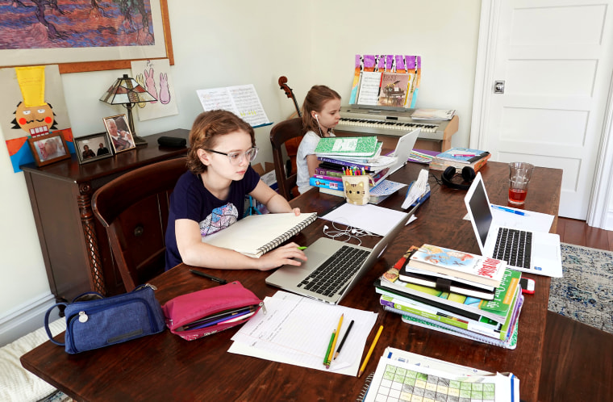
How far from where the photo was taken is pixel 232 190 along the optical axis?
1.64 m

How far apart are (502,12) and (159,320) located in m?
3.37

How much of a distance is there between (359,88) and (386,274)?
3.03 metres

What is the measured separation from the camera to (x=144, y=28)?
8.25 feet

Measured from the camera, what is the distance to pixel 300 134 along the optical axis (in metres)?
2.49

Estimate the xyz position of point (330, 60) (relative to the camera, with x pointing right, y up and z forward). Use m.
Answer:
(0.22, 1.28, 4.04)

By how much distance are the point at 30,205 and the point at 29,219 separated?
69 millimetres

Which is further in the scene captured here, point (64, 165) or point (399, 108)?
point (399, 108)

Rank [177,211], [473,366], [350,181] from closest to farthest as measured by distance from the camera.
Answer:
[473,366] < [177,211] < [350,181]

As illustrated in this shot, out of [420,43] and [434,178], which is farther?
[420,43]

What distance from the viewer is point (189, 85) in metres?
2.91

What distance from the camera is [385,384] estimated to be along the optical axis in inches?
32.1

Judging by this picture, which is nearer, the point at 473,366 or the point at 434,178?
the point at 473,366

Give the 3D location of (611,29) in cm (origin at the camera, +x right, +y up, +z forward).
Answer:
(206, 116, 299)

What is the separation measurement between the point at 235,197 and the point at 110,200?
0.47 m

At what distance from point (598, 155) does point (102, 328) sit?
3.51 metres

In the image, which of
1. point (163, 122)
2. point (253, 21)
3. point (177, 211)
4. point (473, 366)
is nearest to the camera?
point (473, 366)

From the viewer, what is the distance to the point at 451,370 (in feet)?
2.80

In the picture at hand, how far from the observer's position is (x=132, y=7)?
243 cm

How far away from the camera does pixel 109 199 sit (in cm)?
128

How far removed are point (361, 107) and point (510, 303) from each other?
311 centimetres

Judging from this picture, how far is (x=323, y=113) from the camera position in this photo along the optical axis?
2455mm

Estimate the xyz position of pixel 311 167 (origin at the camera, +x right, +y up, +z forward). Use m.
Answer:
(0.03, 0.17, 2.25)
